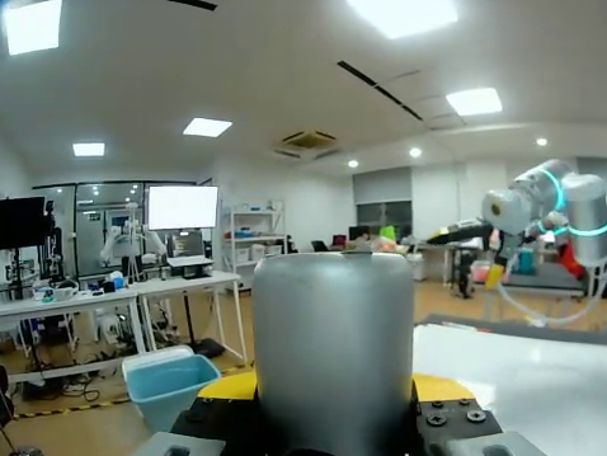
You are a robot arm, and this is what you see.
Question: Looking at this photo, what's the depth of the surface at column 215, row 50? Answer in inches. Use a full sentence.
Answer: Relative to the camera, the surface at column 215, row 50 sits at a depth of 74.0 in.

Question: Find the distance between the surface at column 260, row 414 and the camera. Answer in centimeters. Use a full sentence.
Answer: From where the picture was taken, the surface at column 260, row 414 is about 7.2 cm away.

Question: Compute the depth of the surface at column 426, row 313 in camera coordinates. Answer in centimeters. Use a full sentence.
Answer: The z-distance from the camera to the surface at column 426, row 313 is 299.4 cm.

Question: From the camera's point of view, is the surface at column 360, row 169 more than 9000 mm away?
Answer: Nope.

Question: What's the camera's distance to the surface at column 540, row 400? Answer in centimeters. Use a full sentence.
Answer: From the lens, the surface at column 540, row 400 is about 23.3 cm away.

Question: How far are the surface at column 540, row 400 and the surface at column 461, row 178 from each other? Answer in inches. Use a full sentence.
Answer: The actual distance between the surface at column 540, row 400 and the surface at column 461, row 178 is close to 199.5 in.

